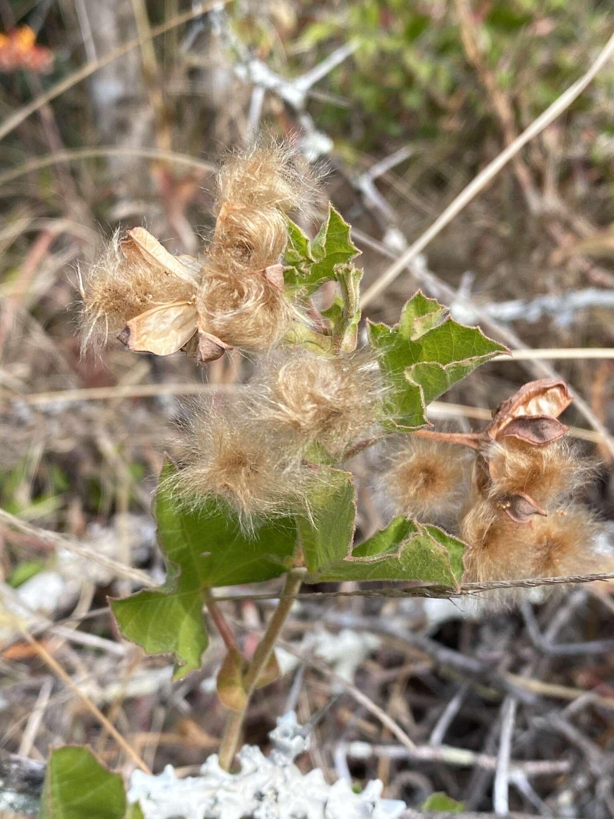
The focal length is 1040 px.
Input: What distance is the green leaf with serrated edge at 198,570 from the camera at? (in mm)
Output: It's roughly 149 mm from the lens.
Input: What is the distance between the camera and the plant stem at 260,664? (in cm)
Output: Somewhere near 14.8 cm.
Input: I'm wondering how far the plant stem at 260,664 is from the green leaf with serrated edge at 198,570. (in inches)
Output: Straight line: 0.6 in.
